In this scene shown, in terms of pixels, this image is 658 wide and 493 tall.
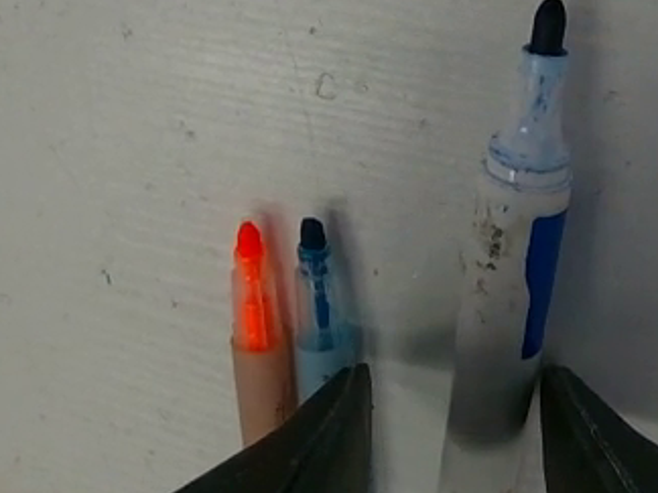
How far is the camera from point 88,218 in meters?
0.17

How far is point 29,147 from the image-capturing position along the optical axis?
6.72 inches

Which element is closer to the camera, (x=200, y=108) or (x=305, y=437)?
(x=305, y=437)

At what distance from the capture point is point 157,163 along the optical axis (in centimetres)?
15.9

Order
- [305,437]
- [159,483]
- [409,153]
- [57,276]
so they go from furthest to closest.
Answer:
1. [159,483]
2. [57,276]
3. [409,153]
4. [305,437]

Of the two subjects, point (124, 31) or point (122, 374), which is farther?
point (122, 374)

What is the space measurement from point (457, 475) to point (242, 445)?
4.9 centimetres

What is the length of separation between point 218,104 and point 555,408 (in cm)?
7.9

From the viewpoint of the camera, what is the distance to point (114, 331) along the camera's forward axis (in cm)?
18.8

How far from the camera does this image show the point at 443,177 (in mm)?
135

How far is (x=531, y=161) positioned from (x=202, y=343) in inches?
3.56

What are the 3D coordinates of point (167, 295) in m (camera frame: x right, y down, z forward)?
(-0.033, 0.010, 0.175)

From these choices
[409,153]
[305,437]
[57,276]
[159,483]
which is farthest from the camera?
[159,483]

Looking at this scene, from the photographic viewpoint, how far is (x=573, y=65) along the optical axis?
0.383 ft

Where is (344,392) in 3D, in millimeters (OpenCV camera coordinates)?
(3, 22, 125)

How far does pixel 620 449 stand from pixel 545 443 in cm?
3.9

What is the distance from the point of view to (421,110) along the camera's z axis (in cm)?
13.1

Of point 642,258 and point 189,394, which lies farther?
point 189,394

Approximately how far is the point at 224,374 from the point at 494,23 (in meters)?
0.10

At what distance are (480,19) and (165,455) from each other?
0.13 metres

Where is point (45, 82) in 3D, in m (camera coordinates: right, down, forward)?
(-0.053, -0.031, 0.161)

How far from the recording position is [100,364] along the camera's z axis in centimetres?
19.5

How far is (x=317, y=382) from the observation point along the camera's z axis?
0.16m
